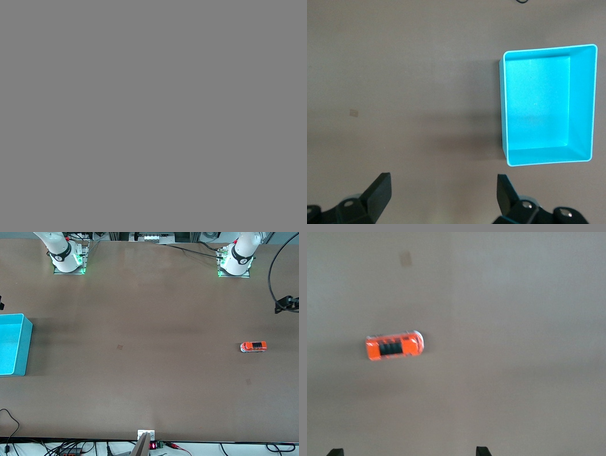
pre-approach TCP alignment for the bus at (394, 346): 57mm left and 81mm up
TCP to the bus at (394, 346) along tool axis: 320mm
